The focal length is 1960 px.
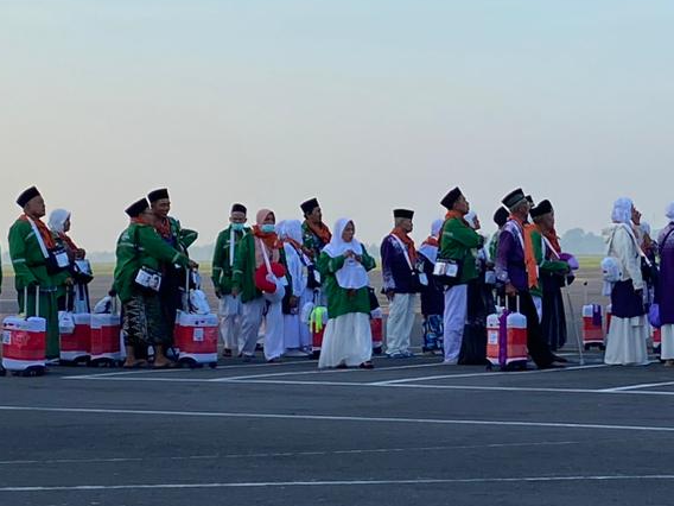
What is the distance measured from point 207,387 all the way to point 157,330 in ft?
13.9

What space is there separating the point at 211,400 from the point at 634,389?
4.27m

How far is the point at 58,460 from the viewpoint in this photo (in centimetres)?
1309

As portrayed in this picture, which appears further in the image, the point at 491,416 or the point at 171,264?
the point at 171,264

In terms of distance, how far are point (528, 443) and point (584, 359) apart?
12.3 metres

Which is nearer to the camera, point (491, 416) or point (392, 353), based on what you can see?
point (491, 416)

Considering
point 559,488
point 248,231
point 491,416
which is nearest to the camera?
point 559,488

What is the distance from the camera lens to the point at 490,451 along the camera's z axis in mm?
13216

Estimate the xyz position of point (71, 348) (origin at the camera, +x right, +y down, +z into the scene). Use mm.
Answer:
(-3484, 1253, 25988)

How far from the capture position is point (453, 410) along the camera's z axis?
1716 cm

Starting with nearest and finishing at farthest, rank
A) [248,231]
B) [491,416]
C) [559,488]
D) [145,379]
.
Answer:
1. [559,488]
2. [491,416]
3. [145,379]
4. [248,231]

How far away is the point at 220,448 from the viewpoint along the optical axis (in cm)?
1378

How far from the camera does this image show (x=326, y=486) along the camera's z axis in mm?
11213

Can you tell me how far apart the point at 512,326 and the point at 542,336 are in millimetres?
728

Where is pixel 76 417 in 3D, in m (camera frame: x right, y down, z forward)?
(-2.21, 1.40, 16.84)

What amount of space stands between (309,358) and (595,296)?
42756 mm

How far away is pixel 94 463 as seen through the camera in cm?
1282

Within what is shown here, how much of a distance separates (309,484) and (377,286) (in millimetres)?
50424

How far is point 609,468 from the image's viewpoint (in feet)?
39.6

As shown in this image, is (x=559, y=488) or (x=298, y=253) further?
(x=298, y=253)

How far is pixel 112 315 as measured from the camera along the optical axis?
1025 inches

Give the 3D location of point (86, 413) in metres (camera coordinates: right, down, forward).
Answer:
(-2.19, 1.40, 17.25)

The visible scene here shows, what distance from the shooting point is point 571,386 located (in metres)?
20.1
